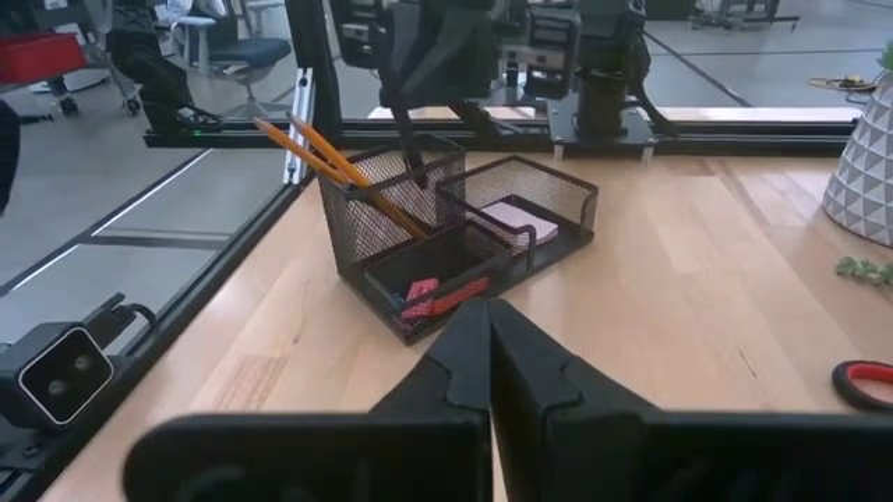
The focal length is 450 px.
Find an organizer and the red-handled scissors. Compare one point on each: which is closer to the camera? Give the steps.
Organizer: pixel (461, 257), depth ~ 37.3 cm
Red-handled scissors: pixel (854, 370), depth ~ 27.1 cm
Comparison: 27.1 < 37.3
Closer: red-handled scissors
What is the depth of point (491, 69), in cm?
30.2
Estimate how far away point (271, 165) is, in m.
2.74
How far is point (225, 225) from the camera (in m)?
2.15
